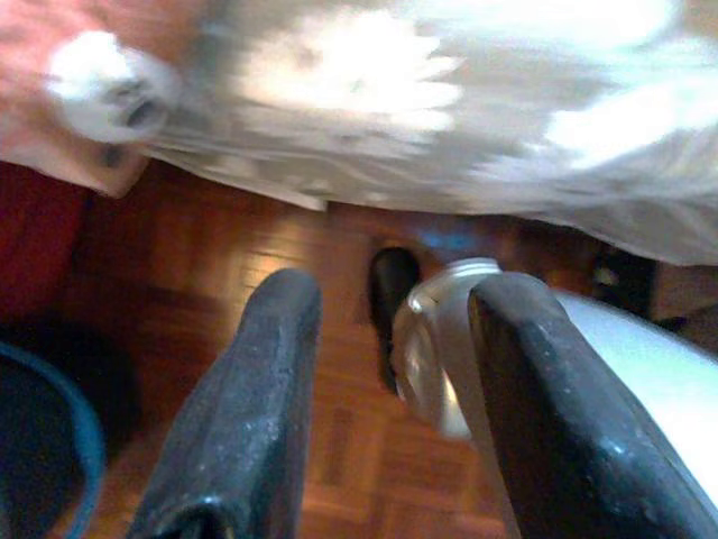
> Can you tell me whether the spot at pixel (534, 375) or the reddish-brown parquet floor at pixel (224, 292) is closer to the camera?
spot at pixel (534, 375)
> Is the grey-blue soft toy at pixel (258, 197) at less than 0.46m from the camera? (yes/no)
Can't see any grey-blue soft toy.
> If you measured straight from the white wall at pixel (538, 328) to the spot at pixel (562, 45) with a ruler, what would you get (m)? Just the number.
Not in frame.
